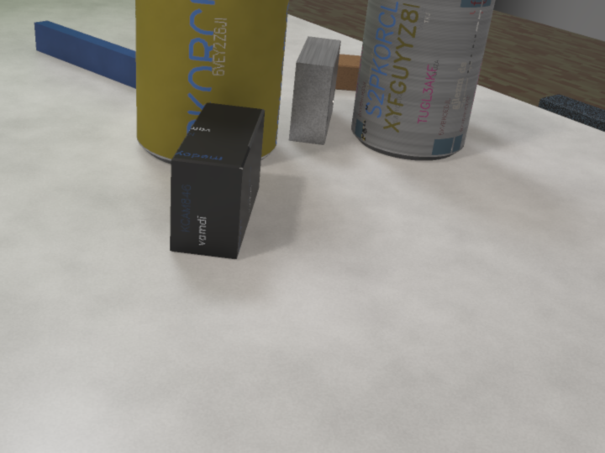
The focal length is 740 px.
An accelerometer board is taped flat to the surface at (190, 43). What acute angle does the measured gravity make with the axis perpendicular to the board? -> 90°.
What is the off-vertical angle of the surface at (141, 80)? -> 0°.
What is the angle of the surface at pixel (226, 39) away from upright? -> 0°.
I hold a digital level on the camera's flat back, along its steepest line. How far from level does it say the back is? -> 62°.
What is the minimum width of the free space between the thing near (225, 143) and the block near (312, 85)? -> 0.069 m.
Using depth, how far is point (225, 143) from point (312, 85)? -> 0.118 m.
